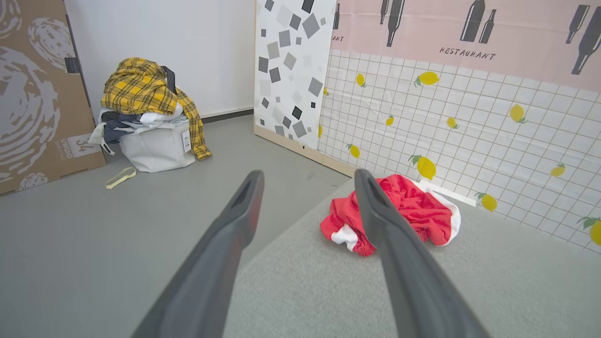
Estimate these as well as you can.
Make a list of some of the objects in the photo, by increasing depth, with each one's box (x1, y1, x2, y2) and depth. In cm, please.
1. red cloth: [320, 175, 453, 256], 35.1 cm
2. yellow plaid shirt: [101, 58, 212, 159], 96.5 cm
3. yellow strap: [106, 167, 137, 189], 107.4 cm
4. white fabric basket: [119, 120, 196, 173], 109.1 cm

